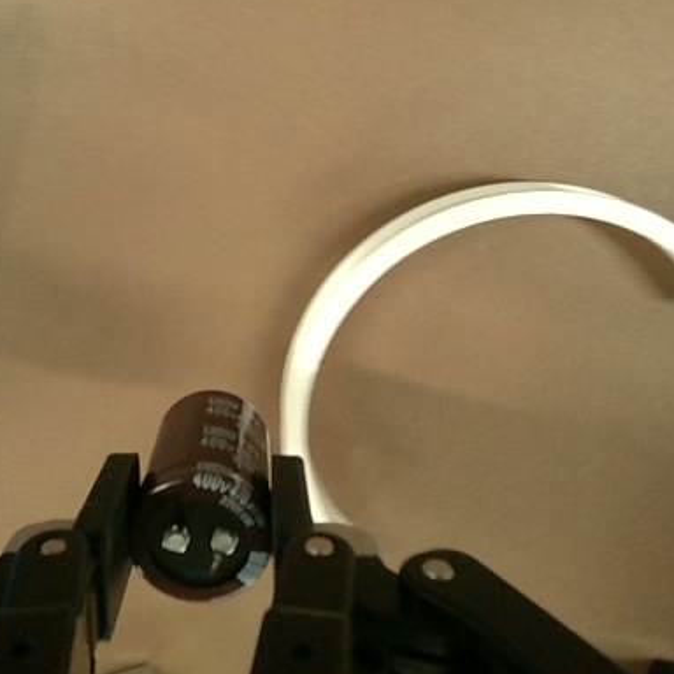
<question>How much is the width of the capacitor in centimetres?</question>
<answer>approx. 2.6 cm</answer>
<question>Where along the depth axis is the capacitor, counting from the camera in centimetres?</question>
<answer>approx. 13.6 cm</answer>
